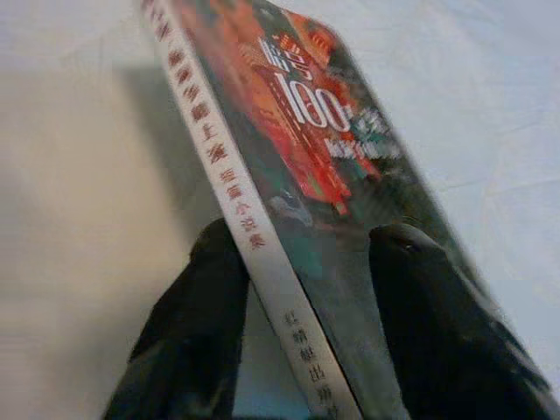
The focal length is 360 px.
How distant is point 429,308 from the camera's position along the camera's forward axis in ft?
0.21

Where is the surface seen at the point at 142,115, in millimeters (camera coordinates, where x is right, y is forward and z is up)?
(-64, 165, 44)

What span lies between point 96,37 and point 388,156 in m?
0.16

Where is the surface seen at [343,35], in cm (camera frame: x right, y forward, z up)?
(3.8, 22.8, 11.2)

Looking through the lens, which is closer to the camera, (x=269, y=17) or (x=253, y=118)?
(x=253, y=118)

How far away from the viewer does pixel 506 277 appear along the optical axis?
0.19 meters

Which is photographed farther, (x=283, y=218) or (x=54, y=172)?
(x=54, y=172)

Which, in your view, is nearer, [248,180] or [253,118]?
[248,180]

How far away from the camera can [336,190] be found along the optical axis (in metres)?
0.14

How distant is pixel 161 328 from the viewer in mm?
65

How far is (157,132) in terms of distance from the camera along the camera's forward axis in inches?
6.39

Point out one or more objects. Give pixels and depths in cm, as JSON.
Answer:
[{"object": "book", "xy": [297, 167], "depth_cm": 11.8}]

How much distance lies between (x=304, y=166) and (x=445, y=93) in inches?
6.14

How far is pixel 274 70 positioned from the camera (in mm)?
142

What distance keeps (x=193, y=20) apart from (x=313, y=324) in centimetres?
9.6

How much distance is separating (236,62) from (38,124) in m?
0.10

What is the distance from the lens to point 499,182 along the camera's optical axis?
0.697 feet

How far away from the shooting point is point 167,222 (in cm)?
15.0
